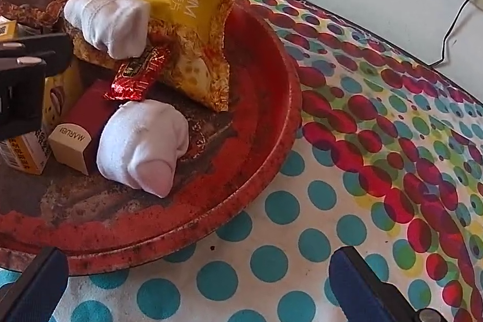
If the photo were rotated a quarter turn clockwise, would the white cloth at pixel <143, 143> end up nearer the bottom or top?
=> top
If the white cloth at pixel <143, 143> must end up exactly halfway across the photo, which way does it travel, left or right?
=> right
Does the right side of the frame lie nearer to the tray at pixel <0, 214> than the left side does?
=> no
